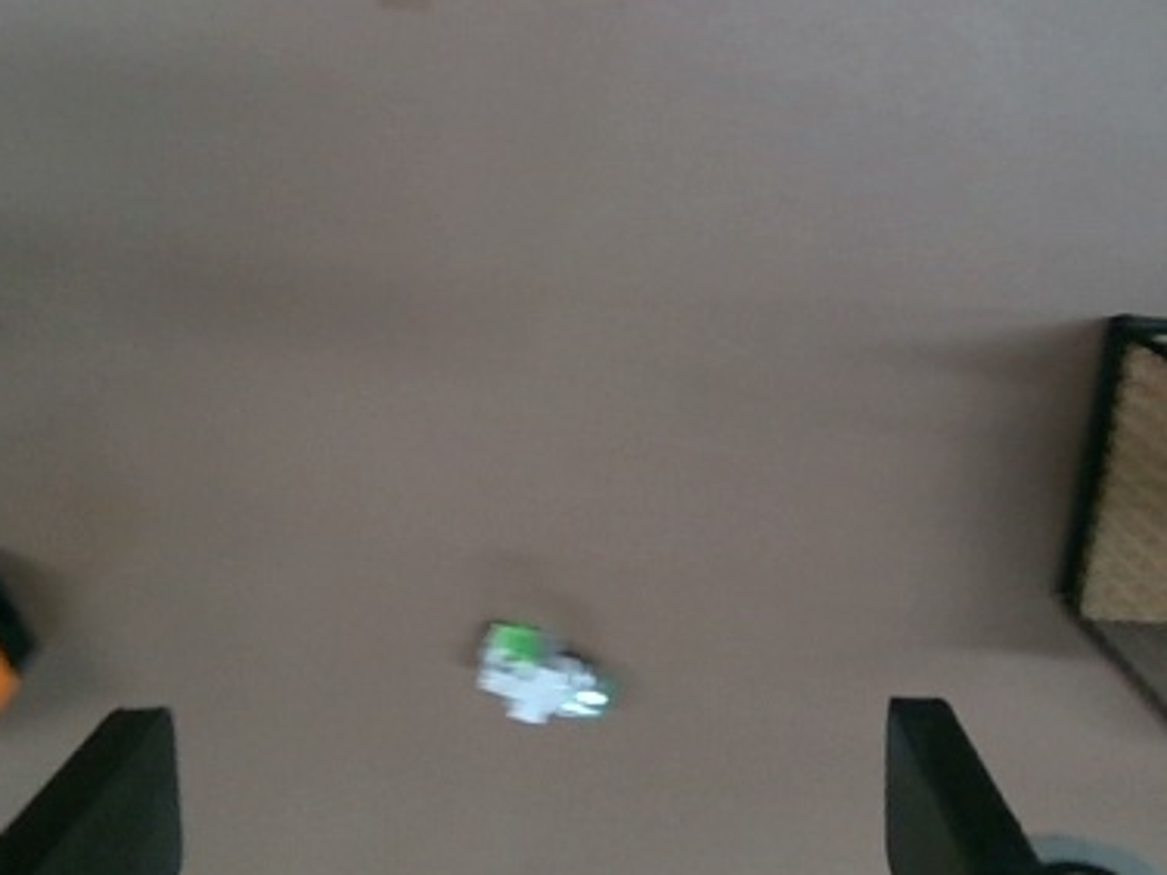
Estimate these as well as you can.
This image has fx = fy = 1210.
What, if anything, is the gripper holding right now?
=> The gripper isn't holding anything.
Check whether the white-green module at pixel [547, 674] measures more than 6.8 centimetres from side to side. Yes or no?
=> No
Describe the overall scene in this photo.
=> The view looks down on a plain grayish-brown surface, with a small white and green object lying between two dark gripper fingers. At the right edge is part of a dark-framed container with a tan woven-looking panel, and a bit of something black and orange shows at the left edge. The picture is somewhat blurry.
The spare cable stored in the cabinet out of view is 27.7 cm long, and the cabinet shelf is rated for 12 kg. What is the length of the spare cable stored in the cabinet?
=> The spare cable is 27.7 cm long.
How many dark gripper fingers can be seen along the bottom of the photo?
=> Two dark gripper fingers can be seen.
